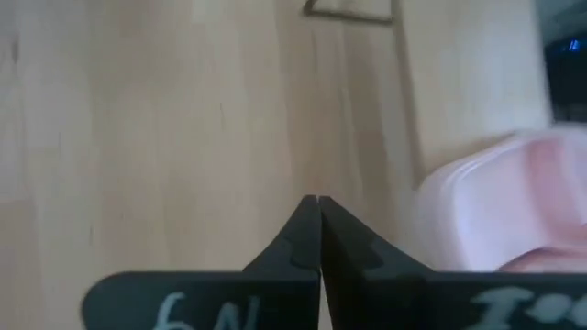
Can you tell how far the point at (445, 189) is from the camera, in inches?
~7.8 in

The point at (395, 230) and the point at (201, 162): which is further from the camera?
the point at (395, 230)

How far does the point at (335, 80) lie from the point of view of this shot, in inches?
~15.0 in

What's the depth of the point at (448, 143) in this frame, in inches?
~9.5 in

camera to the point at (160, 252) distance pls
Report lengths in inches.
~10.9 in

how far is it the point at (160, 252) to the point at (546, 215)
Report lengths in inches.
~13.3 in

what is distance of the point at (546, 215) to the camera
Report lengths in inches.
~9.7 in

